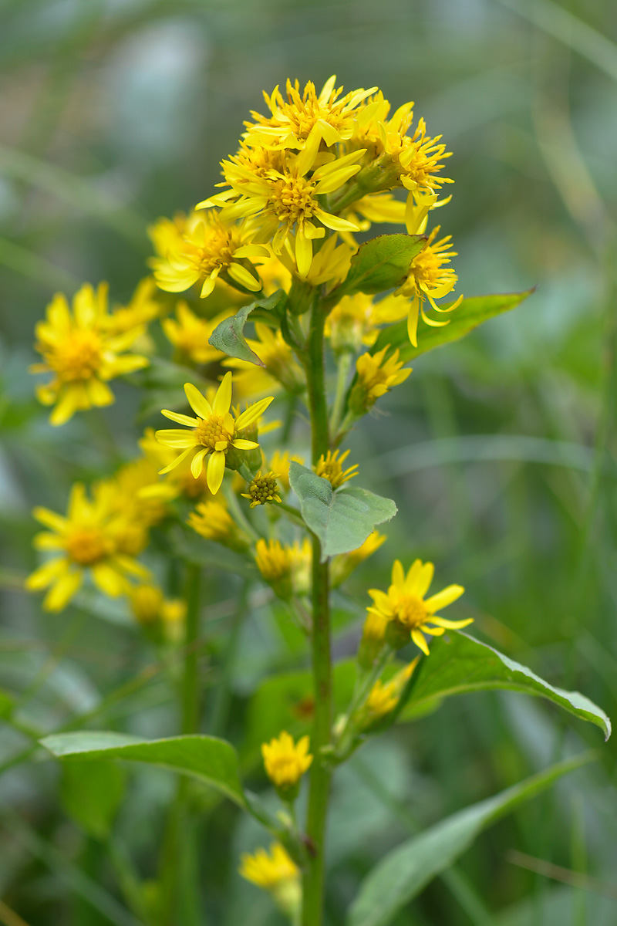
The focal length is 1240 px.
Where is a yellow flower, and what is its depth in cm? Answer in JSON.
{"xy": [286, 203], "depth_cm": 14.9}
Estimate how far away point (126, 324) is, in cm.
19.6
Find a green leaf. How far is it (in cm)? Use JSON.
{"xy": [159, 753], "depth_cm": 15.7}
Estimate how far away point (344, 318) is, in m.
0.173
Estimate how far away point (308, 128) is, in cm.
14.9
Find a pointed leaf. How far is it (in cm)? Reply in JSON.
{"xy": [483, 675], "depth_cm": 15.8}
